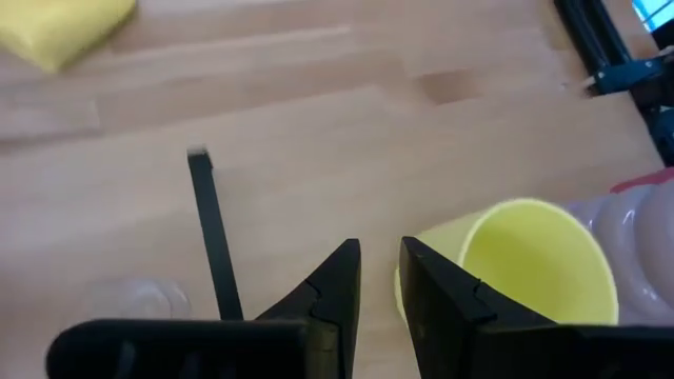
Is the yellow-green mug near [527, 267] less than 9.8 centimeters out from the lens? Nope.
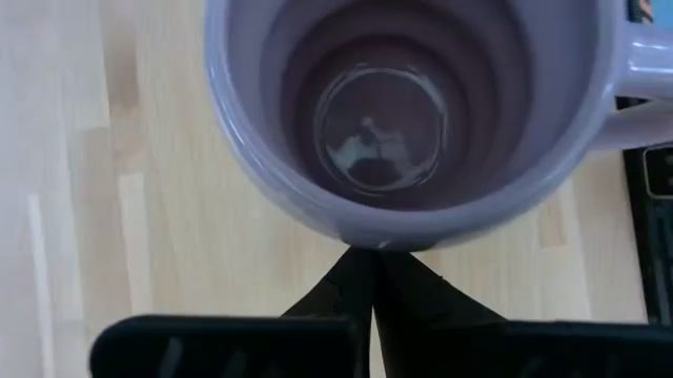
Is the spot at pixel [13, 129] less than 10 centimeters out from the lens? Nope.
